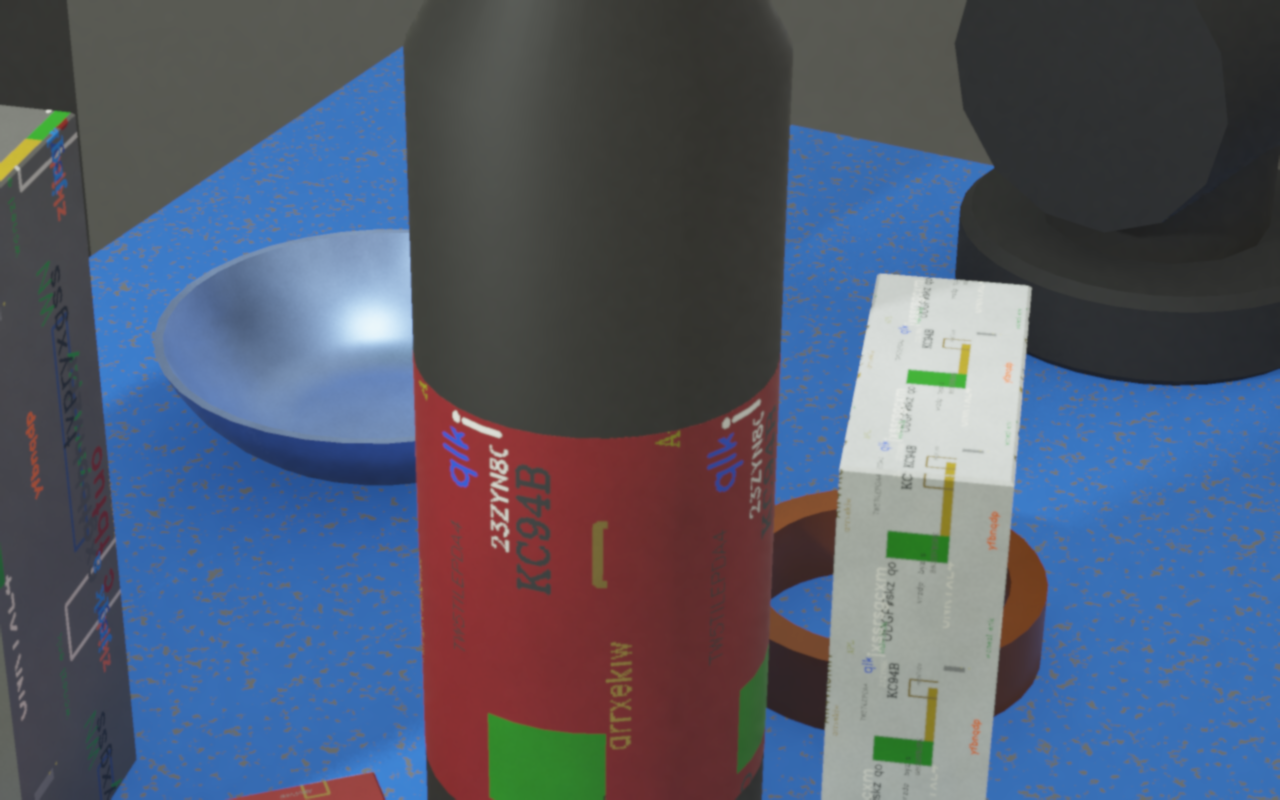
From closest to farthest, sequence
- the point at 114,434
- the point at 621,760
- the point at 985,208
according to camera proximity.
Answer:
the point at 621,760 < the point at 114,434 < the point at 985,208

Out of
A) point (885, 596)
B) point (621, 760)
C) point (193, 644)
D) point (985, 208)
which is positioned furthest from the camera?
point (985, 208)

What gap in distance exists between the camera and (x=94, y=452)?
0.719 metres

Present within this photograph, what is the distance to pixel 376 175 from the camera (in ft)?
3.661

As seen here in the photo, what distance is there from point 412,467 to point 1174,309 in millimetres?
273

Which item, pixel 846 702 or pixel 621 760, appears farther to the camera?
pixel 621 760

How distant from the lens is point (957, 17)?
3.617m

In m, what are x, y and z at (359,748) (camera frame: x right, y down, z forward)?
(-0.079, 0.098, 0.783)

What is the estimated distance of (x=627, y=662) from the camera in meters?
0.659

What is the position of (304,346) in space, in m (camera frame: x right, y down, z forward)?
(-0.117, -0.019, 0.967)

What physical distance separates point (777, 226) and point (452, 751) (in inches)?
6.31

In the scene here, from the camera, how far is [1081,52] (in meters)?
0.936

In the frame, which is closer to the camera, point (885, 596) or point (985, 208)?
point (885, 596)

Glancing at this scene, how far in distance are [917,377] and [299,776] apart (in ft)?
0.807

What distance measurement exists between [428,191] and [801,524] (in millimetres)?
261

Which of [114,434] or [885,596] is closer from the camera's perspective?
[885,596]

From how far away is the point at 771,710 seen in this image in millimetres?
802

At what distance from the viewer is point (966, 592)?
59.2 centimetres

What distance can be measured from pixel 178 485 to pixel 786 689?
22.9cm

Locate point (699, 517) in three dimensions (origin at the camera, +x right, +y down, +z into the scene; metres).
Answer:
(0.014, 0.027, 0.647)

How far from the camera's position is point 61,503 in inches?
27.61

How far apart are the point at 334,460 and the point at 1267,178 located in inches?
13.79

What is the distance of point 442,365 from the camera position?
63.9 cm
